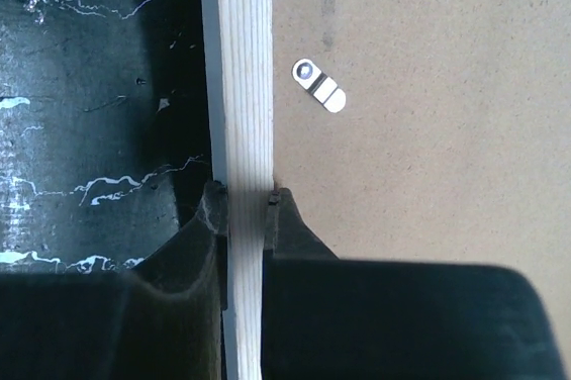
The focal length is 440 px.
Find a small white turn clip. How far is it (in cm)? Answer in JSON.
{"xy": [307, 74], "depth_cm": 17.9}
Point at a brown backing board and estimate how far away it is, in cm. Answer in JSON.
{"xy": [498, 18], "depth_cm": 19.6}
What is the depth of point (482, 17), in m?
0.193
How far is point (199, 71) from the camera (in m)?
0.194
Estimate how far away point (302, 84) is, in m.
0.179
